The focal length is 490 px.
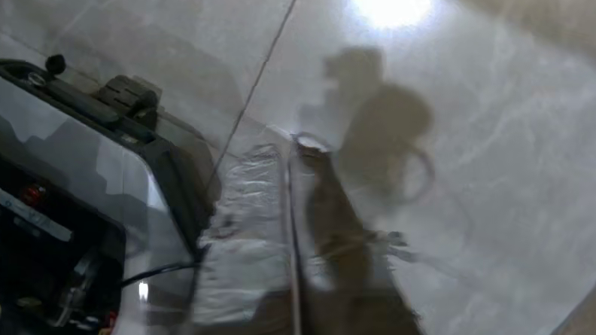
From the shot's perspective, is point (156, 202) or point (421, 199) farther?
point (421, 199)

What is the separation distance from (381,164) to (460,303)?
0.249m

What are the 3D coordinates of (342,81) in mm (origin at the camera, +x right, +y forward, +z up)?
(61, 694, 120)

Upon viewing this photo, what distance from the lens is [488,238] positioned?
0.716 meters

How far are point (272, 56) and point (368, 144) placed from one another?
7.37 inches

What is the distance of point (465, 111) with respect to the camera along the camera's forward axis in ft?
2.221

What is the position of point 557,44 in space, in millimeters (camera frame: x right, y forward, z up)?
(319, 639, 152)

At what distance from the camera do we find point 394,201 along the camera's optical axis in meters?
0.726

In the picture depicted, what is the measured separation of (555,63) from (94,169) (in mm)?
582

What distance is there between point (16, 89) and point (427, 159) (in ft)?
1.779

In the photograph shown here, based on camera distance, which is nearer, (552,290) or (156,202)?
(156,202)

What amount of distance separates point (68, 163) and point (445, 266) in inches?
21.59

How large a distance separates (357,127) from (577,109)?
275 millimetres

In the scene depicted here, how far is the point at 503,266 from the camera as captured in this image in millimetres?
722

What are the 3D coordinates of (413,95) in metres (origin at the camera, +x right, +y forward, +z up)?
(0.155, 0.683, 0.098)

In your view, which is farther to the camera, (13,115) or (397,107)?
(397,107)

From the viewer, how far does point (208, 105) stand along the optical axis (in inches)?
29.08

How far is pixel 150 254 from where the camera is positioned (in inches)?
21.27

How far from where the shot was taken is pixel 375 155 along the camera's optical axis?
2.339 feet

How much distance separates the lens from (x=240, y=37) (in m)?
0.705

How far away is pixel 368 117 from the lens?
0.700 meters
